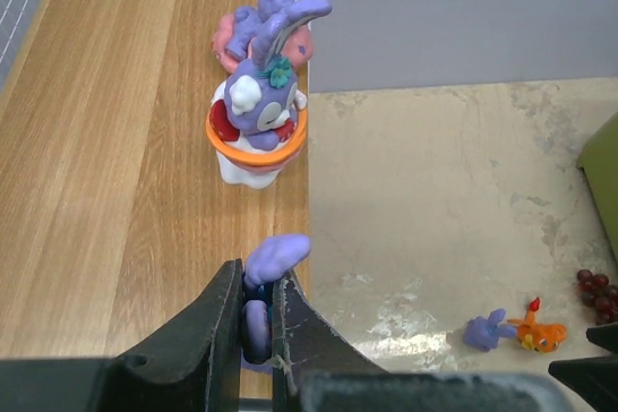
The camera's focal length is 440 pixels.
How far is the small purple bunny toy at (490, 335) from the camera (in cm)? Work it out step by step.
Actual size ≈ 4.3 cm
Edges: (483, 317), (495, 347)
Apparent size = sqrt((495 - 483)^2 + (347 - 317)^2) = 32 px
Distance = focal length * actual size / apparent size = 440 * 4.3 / 32 = 59.1 cm
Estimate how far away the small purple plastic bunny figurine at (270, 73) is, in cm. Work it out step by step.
Actual size ≈ 6.5 cm
Edges: (251, 146), (290, 4)
Apparent size = sqrt((290 - 251)^2 + (146 - 4)^2) = 147 px
Distance = focal length * actual size / apparent size = 440 * 6.5 / 147 = 19.5 cm
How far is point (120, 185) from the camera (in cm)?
24.2
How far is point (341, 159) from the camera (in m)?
0.754
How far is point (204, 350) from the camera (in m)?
0.079
